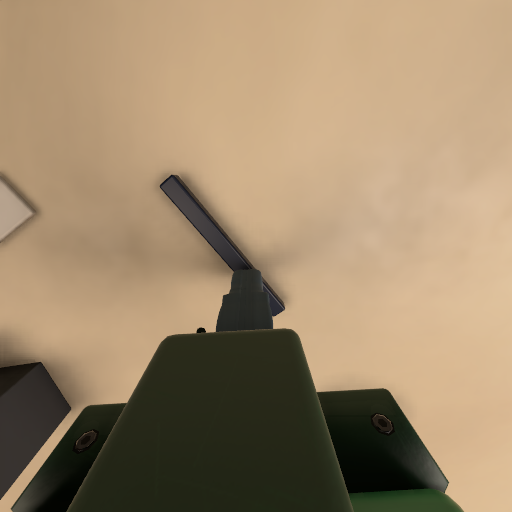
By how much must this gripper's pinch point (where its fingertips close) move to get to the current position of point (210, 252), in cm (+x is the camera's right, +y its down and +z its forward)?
(-3.2, -2.1, 1.3)

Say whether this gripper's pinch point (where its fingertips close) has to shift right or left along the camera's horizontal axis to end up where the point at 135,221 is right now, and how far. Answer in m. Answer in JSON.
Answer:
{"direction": "left", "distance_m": 0.089}

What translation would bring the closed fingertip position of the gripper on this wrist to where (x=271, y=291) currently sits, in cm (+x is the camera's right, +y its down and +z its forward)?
(2.0, 1.2, 1.5)

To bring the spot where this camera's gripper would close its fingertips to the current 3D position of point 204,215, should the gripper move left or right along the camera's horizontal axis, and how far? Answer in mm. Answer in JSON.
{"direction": "left", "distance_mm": 31}

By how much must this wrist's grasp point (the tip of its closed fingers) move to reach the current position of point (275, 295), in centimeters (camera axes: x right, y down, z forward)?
(2.4, 1.6, 1.7)

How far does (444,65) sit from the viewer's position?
0.140 m

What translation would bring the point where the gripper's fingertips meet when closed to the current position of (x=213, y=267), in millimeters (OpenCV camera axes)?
(-30, -8, 17)

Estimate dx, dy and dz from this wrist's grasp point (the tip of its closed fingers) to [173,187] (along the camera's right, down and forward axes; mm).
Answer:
(-52, -67, -17)

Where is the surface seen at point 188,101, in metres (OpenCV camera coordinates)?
(-0.045, -0.104, 0.144)

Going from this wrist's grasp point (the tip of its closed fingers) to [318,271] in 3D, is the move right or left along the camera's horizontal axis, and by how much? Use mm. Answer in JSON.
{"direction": "right", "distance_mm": 62}

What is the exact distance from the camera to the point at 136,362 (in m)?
0.218

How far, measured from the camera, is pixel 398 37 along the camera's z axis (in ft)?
0.443

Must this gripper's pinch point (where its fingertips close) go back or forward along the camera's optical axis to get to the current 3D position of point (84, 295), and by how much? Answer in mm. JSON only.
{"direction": "forward", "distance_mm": 24}

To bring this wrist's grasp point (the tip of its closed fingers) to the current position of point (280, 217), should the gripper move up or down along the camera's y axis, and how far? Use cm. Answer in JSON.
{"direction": "up", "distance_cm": 4.9}

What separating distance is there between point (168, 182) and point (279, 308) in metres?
0.132

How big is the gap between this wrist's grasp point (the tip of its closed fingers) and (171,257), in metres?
0.068

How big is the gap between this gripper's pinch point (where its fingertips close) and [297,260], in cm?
4.8

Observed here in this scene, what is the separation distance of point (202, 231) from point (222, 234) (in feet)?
0.050

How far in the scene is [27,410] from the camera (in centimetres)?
19.6
